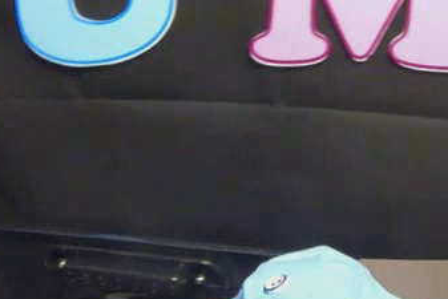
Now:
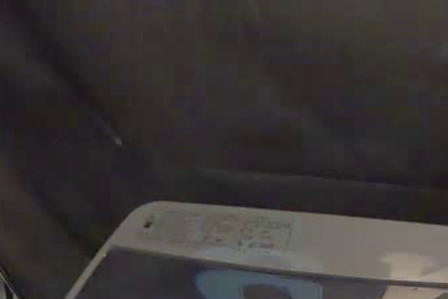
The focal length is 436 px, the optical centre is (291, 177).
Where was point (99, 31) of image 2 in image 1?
[20, 165]
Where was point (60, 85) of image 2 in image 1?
out of view
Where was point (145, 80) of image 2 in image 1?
[58, 202]
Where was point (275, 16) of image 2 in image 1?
[143, 161]
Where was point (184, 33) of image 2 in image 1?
[80, 172]
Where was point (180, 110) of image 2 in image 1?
[86, 225]
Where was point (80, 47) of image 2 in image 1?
[8, 175]
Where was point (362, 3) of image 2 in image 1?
[205, 150]
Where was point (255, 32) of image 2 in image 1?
[130, 173]
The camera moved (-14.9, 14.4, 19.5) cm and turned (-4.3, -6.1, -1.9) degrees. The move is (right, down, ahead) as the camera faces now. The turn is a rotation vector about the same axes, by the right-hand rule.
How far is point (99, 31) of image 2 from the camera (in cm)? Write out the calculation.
Same point in image 1: (20, 165)
Lens distortion: too large to triangulate
Depth by eye ≈ 54.3 cm
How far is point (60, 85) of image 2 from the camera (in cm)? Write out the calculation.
Same point in image 1: out of view, so can't triangulate
Depth by eye ≈ 60.5 cm
